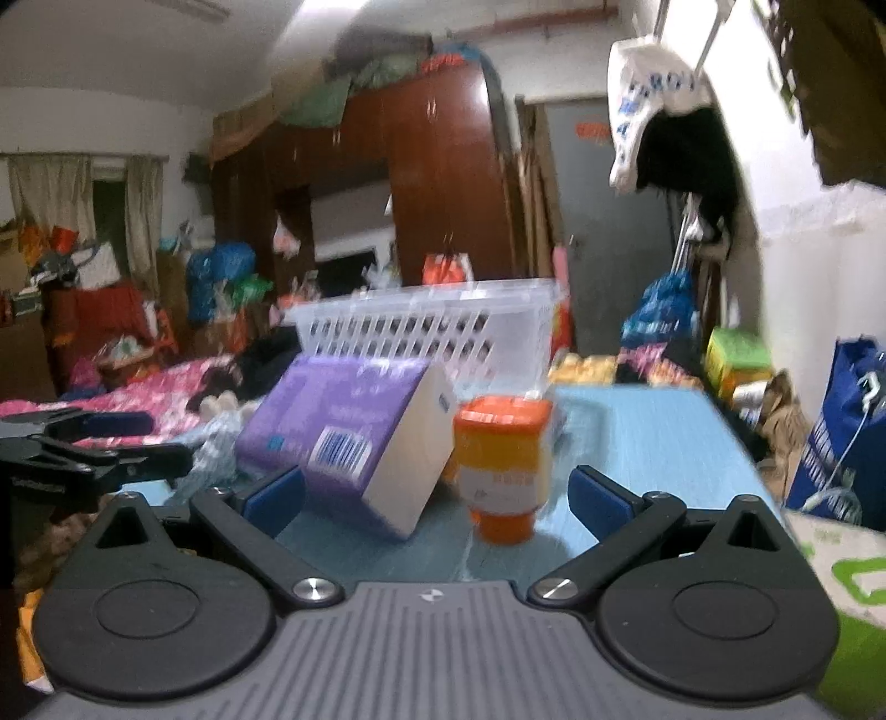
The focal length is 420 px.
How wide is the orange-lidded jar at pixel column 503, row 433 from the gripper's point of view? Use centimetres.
4.8
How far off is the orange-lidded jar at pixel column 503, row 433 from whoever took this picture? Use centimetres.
19.4
